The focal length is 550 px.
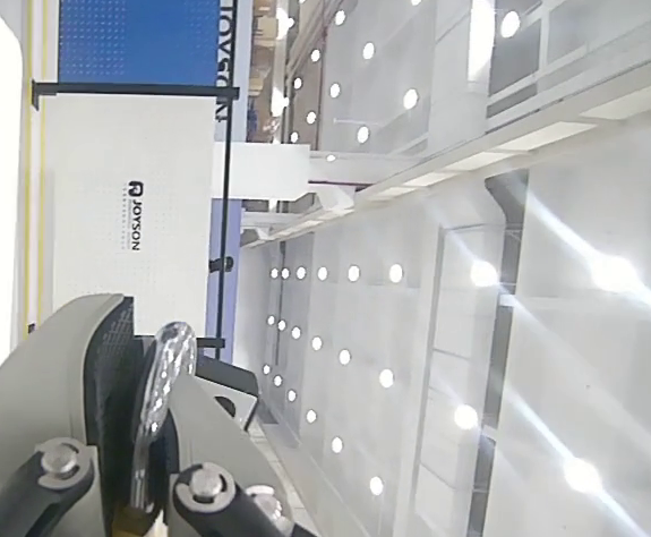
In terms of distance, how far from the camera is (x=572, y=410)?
6885 millimetres

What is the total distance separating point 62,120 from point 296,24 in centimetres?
678.0

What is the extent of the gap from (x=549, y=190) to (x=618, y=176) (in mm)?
712

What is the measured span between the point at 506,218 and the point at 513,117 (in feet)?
3.826

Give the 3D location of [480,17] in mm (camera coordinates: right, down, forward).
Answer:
(1700, -2856, 7385)

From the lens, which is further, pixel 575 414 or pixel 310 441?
pixel 310 441

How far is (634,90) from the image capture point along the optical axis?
6.295m

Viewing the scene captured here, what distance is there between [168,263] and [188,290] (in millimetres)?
199

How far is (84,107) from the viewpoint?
2.961 metres

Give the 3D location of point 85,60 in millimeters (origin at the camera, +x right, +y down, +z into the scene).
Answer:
(-1301, -1186, 2942)

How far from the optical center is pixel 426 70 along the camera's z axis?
7876 mm

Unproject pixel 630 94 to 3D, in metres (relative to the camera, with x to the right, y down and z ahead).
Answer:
(2.818, -1.619, 6.350)

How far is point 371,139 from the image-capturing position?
8.550 meters

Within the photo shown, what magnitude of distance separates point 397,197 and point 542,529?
4.803 metres

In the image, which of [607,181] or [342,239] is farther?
[342,239]

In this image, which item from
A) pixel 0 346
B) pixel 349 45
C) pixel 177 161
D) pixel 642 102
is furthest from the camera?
pixel 349 45

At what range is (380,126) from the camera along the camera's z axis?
27.687 ft

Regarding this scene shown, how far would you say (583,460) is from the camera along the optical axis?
22.114ft

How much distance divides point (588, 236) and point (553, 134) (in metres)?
1.181

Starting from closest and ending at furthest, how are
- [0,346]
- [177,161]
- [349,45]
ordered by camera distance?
[0,346] → [177,161] → [349,45]

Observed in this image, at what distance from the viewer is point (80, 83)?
115.98 inches

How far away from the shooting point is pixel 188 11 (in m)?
3.076
